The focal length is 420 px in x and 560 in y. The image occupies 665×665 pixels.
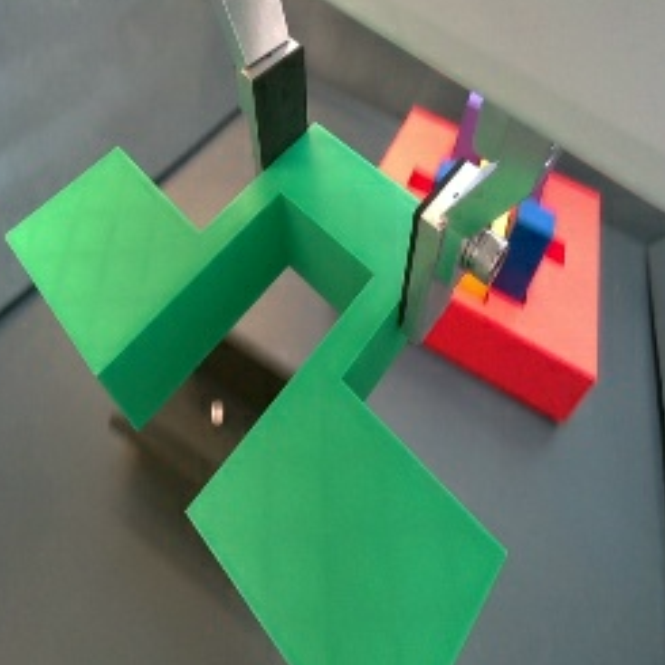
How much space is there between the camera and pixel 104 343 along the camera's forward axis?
0.438 ft

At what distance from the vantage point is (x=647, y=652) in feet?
0.966

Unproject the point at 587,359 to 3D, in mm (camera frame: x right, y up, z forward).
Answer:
(211, -17, 351)

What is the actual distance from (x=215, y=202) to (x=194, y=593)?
0.311 metres

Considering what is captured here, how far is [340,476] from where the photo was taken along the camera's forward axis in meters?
0.113

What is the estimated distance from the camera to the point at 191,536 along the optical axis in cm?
28.5

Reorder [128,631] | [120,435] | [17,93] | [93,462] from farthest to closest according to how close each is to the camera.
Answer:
[17,93]
[93,462]
[120,435]
[128,631]

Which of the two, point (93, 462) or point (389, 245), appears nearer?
point (389, 245)

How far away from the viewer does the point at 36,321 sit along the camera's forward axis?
0.351 meters

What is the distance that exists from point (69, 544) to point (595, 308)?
0.444m

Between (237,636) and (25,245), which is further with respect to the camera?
(237,636)

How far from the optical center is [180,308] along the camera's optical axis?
144 millimetres

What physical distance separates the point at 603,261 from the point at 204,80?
0.526 metres

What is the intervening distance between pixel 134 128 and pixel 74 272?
1.178 feet

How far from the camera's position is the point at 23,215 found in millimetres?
361

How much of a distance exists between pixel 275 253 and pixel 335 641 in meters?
0.108

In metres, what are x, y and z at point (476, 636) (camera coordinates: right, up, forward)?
(0.095, -0.151, 0.281)

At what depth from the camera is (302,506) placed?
11.0 centimetres

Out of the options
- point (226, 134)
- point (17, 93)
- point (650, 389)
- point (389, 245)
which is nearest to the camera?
point (389, 245)

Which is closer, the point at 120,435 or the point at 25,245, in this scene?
the point at 25,245

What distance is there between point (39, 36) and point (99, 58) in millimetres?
53

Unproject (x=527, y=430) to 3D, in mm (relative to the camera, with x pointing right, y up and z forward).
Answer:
(172, -65, 375)

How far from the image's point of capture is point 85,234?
0.497ft
